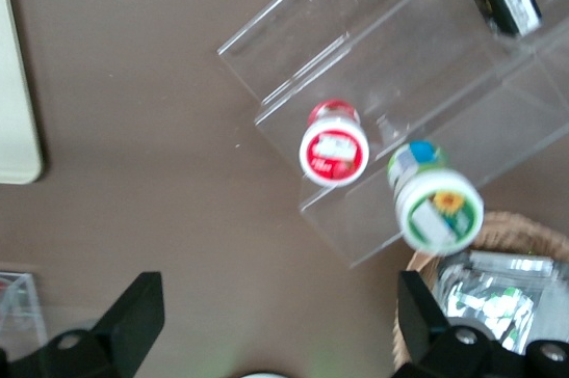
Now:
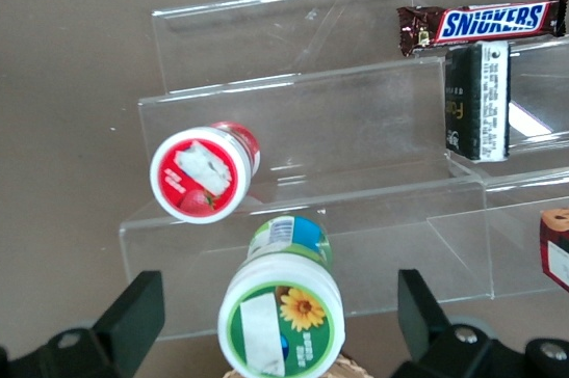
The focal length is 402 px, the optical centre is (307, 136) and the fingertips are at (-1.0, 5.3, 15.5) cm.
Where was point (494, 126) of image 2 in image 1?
[520, 2]
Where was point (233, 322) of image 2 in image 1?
[412, 227]
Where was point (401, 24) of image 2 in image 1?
out of view
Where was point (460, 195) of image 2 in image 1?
[520, 67]
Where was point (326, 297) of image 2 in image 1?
[458, 187]
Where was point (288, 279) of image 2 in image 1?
[430, 188]
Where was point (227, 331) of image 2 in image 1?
[411, 234]
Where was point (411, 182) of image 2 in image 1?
[477, 74]
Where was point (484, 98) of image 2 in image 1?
out of view
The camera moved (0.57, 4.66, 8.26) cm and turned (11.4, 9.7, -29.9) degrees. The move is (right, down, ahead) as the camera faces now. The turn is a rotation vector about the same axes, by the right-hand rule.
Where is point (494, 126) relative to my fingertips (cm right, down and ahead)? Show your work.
Same point in image 1: (520, 2)
Lens distortion: small
Corrected for the turn = (520, 2) rotated by (-11.4, -9.7, 29.9) degrees = (453, 184)
Parallax in y = 184 − 126 = 58 px
Pixels from centre = 184 − 136 = 48 px
Depth = (focal length × move down − pixels from centre × move ahead) / parallax = (402 × 4.66 − 48 × 8.26) / 58 = (1873.32 − 396.48) / 58 = 1476.84 / 58 = 25.5 cm
Right of the camera ≈ 12.0 cm
Down from the camera ≈ -0.7 cm
Offset = (right, down, depth) − fingertips = (12.0, -0.7, 25.5) − (-1.0, 5.3, 15.5) = (13.0, -6.0, 10.0) cm
Is that point where the fingertips would close? no
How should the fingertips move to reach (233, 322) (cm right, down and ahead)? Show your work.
Same point in image 1: (412, 227)
Lens distortion: small
Corrected for the turn = (412, 227) rotated by (-11.4, -9.7, 29.9) degrees = (266, 336)
Parallax in x = 266 − 233 = 33 px
Pixels from centre = 266 − 307 = -41 px
Depth = (focal length × move right − pixels from centre × move ahead) / parallax = (402 × 0.57 − (-41) × 8.26) / 33 = (229.14 − (-338.66)) / 33 = 567.8 / 33 = 17.2 cm
Right of the camera = (x − centre x) × depth / focal length = (233 − 307) × 17.2 / 402 = -3.2 cm
Down from the camera = (y − centre y) × depth / focal length = (322 − 136) × 17.2 / 402 = 8.0 cm
Offset = (right, down, depth) − fingertips = (-3.2, 8.0, 17.2) − (-1.0, 5.3, 15.5) = (-2.2, 2.7, 1.7) cm
Is that point where the fingertips would close? no
